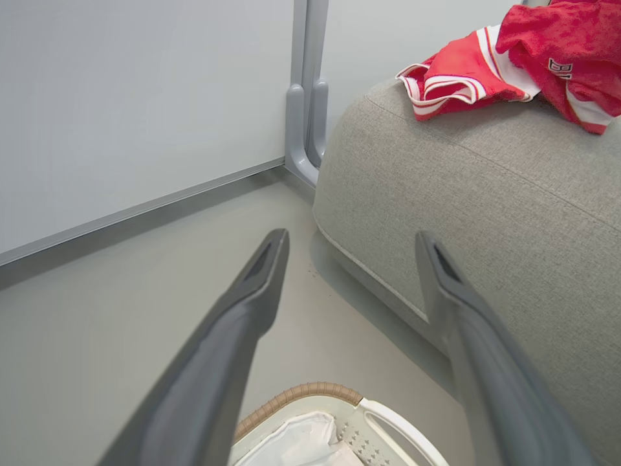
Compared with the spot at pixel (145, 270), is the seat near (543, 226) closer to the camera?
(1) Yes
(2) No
(1)
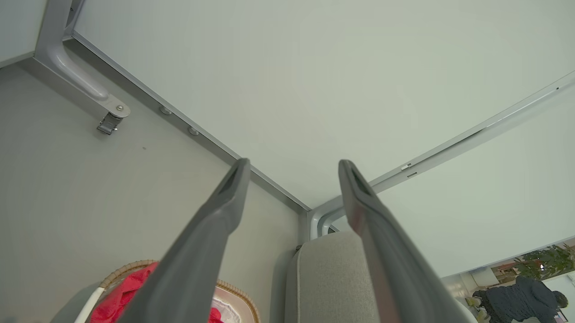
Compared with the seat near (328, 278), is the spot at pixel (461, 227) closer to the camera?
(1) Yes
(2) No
(2)
